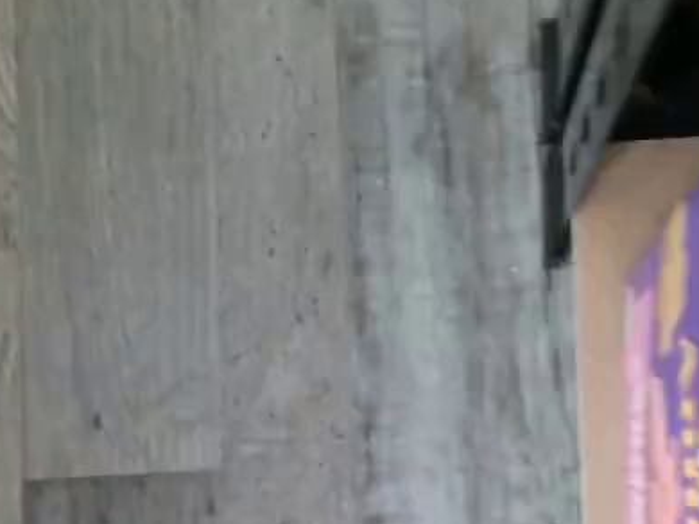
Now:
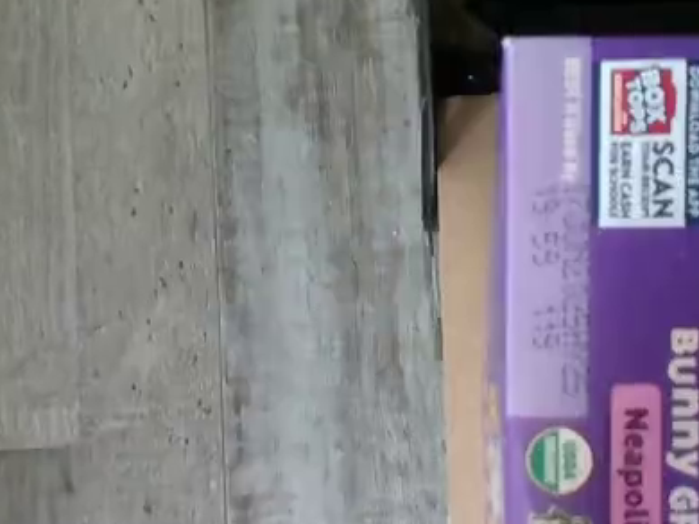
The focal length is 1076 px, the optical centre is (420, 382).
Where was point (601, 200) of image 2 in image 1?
out of view
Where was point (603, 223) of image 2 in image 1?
out of view
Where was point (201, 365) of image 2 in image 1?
[334, 394]
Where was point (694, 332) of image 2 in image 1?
out of view
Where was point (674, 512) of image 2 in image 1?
out of view
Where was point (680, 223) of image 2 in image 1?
out of view
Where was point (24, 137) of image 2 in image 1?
[171, 184]
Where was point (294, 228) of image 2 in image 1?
[420, 267]
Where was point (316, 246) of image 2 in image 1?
[440, 284]
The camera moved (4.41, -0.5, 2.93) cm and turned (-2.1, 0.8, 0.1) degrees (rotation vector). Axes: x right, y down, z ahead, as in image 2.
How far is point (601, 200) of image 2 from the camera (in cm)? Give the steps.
Match in image 1: out of view, so can't triangulate
Estimated depth ≈ 15.9 cm
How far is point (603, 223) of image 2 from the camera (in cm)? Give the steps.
Match in image 1: out of view, so can't triangulate
Estimated depth ≈ 15.9 cm
